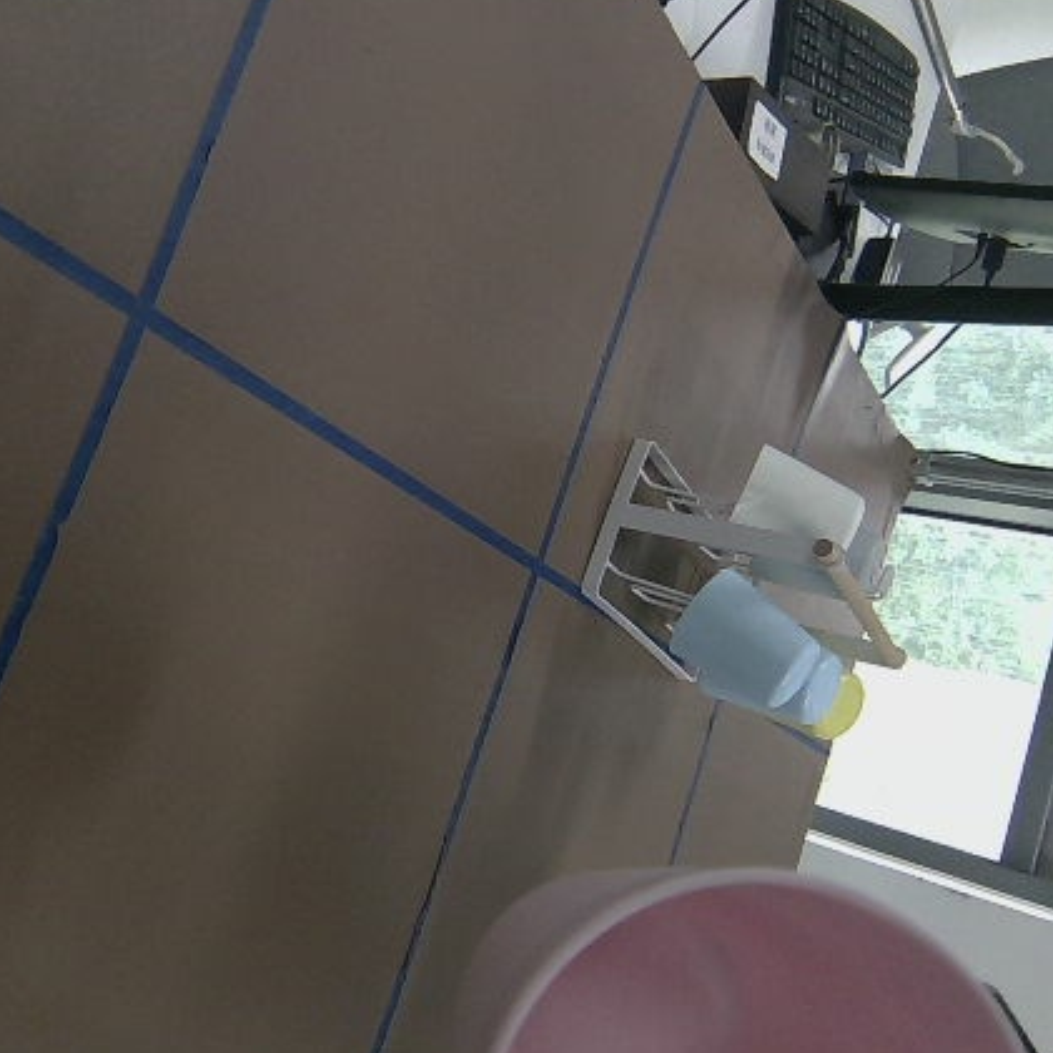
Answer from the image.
### Can I get the width of the light blue cup at (x=750, y=655)? In cm, please.
about 9.4 cm

### What's the range from the camera to the light blue cup at (x=750, y=655)? In cm, please.
about 81.1 cm

